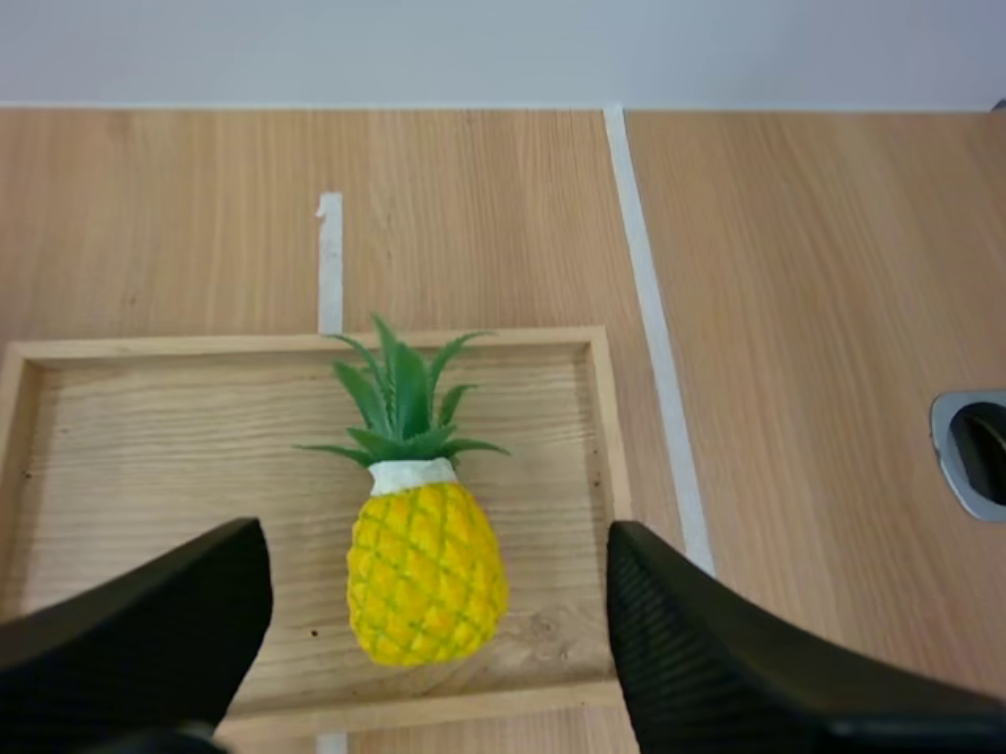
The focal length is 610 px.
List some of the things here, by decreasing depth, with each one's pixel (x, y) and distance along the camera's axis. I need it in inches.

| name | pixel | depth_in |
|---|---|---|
| wooden tray | [115, 456] | 10.1 |
| yellow toy pineapple | [428, 583] | 7.9 |

